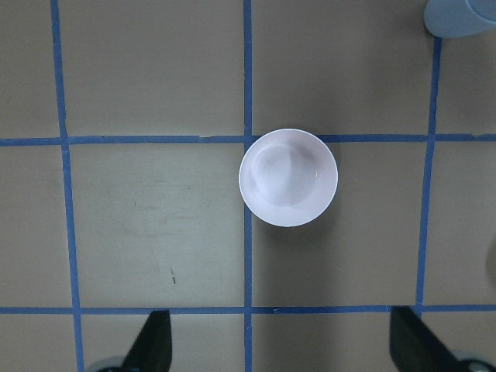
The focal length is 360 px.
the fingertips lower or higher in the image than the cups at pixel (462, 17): lower
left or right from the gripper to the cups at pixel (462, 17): right
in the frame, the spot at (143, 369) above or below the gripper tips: below
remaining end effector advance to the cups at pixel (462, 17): 9.7 inches
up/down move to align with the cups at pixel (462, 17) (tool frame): 8.5 inches up
